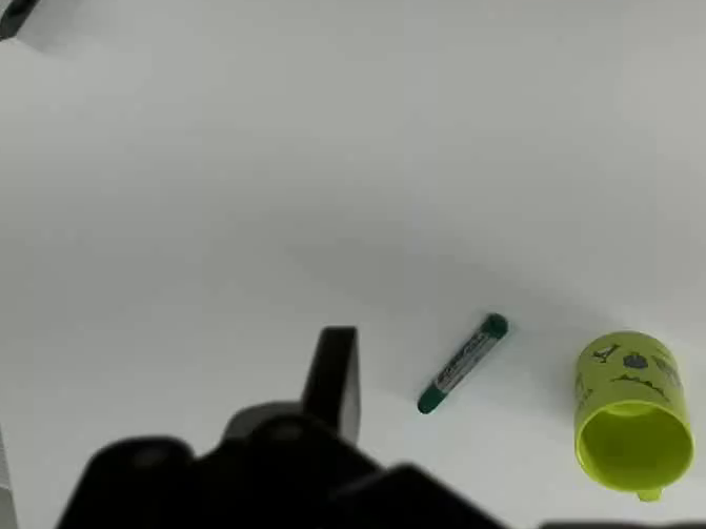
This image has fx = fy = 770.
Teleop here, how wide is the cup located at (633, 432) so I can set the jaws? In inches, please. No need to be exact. 3 inches
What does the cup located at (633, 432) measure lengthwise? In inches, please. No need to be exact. 5 inches
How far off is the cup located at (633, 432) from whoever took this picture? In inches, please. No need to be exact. 25 inches
